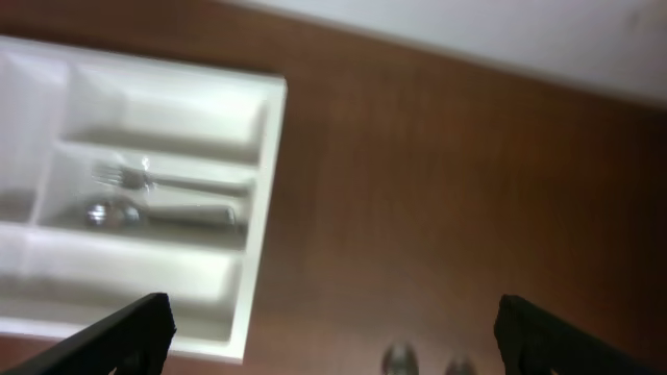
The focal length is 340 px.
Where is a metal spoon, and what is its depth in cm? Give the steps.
Pixel: (115, 213)
Edges: (84, 212), (233, 212)
Apparent size = 233 − 84 = 149 px
Physical size ≈ 18.7 cm
Distance from the camera = focal length × physical size / apparent size = 340 × 18.7 / 149 = 42.7 cm
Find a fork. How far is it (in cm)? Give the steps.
Pixel: (121, 176)
Edges: (93, 172), (241, 196)
Apparent size = √((241 − 93)² + (196 − 172)²) = 150 px
Physical size ≈ 19.4 cm
Distance from the camera = focal length × physical size / apparent size = 340 × 19.4 / 150 = 44.0 cm
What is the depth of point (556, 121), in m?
0.50
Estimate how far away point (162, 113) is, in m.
0.46
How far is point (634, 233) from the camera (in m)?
0.48
